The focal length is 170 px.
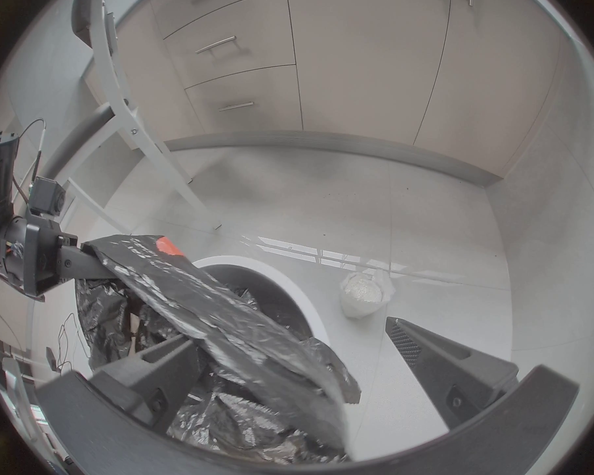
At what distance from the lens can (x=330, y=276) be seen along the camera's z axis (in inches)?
16.11

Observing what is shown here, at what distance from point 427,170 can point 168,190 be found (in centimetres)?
113.3

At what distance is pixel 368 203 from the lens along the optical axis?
50.0cm

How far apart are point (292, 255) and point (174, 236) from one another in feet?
1.439

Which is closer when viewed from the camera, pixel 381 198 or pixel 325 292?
pixel 325 292

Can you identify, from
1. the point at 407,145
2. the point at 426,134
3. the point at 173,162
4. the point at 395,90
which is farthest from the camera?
the point at 173,162

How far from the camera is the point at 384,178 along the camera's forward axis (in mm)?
542

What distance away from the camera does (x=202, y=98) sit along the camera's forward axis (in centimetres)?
48.9

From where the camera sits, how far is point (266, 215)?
522 mm

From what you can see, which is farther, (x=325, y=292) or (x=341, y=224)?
(x=341, y=224)

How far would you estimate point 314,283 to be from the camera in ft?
1.337

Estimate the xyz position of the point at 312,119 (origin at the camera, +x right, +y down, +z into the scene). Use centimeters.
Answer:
(5.0, -39.3, 49.4)

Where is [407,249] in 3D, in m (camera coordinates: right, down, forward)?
(0.304, 0.034, 0.414)

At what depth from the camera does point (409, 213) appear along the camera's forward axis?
465 millimetres

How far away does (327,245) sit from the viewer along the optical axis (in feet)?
1.474

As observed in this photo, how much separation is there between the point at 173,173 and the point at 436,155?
0.832 metres

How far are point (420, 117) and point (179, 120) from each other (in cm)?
95.8

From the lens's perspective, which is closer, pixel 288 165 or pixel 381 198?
pixel 381 198

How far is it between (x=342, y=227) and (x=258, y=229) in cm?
24.3

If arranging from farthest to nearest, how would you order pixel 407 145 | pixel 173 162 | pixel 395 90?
1. pixel 173 162
2. pixel 407 145
3. pixel 395 90

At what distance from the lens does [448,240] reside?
15.95 inches

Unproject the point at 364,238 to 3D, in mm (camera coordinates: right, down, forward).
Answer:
(185, 2, 447)

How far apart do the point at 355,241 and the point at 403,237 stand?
0.146 metres
